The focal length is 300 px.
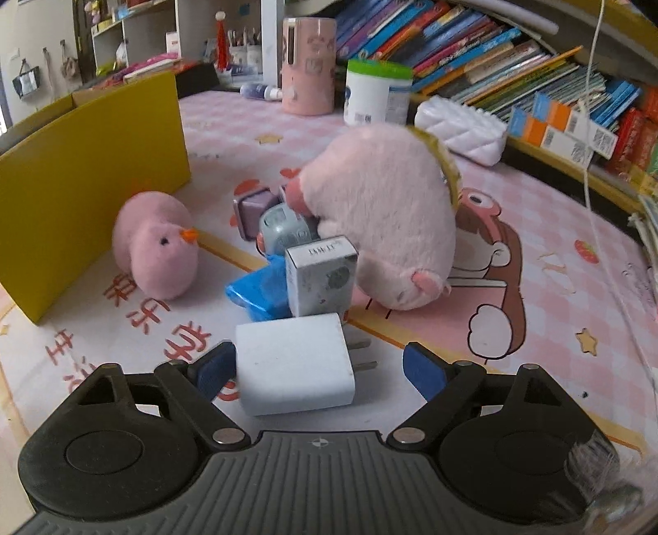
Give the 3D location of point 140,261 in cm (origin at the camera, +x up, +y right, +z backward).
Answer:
(0.7, -10.5, -16.2)

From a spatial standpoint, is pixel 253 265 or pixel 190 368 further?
pixel 253 265

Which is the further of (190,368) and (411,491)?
(190,368)

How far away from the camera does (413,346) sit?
4.87 inches

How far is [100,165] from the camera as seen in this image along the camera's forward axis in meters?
0.184

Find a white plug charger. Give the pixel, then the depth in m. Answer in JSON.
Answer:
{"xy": [293, 364], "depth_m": 0.131}

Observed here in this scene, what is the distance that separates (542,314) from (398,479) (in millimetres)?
207

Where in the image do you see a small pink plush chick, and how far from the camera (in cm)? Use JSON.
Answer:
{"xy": [158, 245], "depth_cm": 16.0}

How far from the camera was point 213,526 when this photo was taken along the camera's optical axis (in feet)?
0.106

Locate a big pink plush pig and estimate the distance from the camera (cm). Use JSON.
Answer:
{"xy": [382, 222], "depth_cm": 14.7}

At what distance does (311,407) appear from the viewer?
0.435ft

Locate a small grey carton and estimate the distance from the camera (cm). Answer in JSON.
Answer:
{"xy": [320, 279], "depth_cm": 14.1}

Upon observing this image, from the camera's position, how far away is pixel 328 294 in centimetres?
15.0

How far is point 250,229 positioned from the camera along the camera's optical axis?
0.215 metres

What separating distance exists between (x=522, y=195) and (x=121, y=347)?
42.3cm

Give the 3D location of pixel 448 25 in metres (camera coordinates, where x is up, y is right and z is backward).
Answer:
(0.409, 0.217, -0.347)

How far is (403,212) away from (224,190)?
0.193 meters

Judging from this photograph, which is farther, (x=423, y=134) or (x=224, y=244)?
(x=224, y=244)

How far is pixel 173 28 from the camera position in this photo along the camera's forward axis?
0.842m

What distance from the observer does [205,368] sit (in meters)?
0.103

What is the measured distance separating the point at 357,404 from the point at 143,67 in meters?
0.950

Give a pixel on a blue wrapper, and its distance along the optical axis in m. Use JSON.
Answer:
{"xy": [259, 291], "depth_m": 0.164}

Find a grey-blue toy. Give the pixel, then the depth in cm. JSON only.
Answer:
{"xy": [283, 230], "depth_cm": 18.1}
